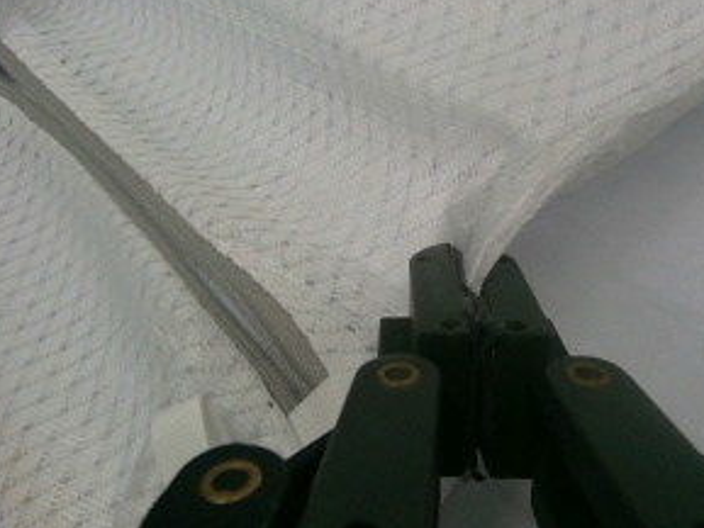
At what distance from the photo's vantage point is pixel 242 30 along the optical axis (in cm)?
18.3

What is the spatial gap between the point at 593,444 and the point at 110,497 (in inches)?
4.72

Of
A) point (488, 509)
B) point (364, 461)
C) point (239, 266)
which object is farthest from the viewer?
point (239, 266)

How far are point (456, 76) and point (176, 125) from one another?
9.9 centimetres

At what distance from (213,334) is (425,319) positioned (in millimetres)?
73

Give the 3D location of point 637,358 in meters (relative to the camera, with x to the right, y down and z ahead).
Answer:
(0.063, 0.021, 0.111)

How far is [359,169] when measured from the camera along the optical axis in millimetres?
153

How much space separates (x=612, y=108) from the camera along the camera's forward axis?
10.6 cm

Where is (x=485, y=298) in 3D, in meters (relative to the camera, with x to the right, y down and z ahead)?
(0.022, 0.006, 0.085)

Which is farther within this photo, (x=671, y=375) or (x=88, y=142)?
(x=88, y=142)

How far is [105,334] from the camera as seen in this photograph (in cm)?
16.4

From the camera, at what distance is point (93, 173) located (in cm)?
18.1

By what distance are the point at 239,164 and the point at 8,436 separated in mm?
99

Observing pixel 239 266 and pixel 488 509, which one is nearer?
pixel 488 509

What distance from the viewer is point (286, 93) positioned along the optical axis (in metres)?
0.172

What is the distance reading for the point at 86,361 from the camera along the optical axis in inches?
6.36

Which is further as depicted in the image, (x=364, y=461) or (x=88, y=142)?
(x=88, y=142)

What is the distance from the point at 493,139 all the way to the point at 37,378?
5.71 inches

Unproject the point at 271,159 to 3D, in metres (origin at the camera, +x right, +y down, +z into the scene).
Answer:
(-0.025, -0.033, 0.169)

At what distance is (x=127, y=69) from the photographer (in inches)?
7.91

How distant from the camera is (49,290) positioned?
0.177 meters

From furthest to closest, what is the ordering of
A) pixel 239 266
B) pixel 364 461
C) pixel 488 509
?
pixel 239 266, pixel 488 509, pixel 364 461

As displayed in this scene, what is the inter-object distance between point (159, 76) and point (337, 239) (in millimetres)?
100
